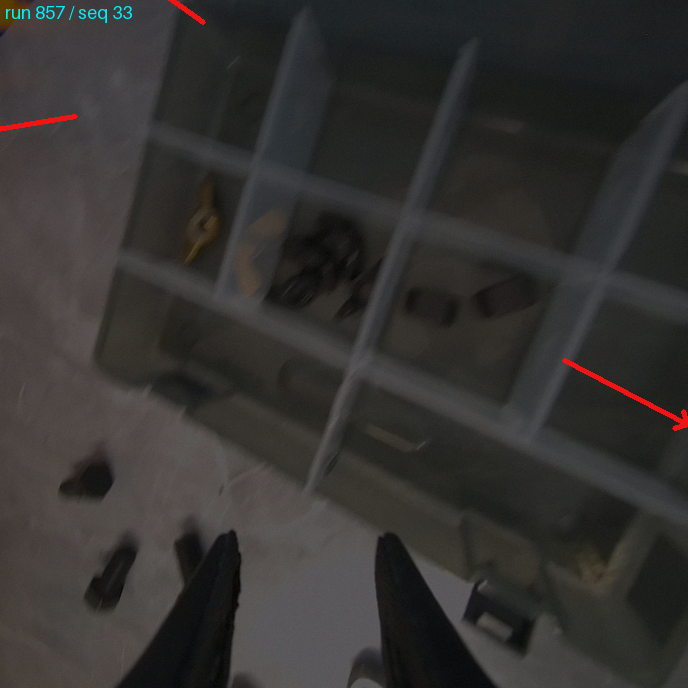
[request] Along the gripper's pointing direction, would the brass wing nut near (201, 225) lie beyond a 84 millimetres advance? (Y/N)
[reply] Y
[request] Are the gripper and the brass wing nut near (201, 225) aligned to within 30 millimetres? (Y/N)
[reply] N
